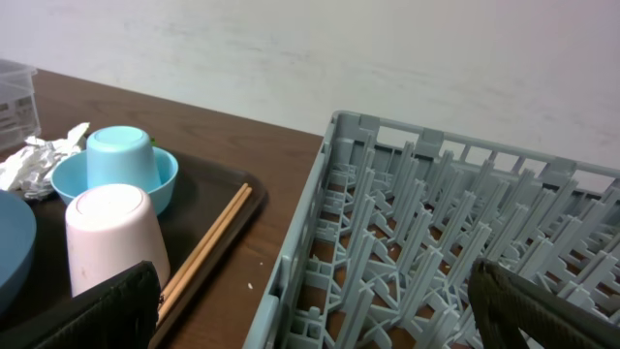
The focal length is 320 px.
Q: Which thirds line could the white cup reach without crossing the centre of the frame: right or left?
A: Left.
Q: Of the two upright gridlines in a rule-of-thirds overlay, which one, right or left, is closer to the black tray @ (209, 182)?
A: Left.
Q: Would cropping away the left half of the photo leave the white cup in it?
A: No.
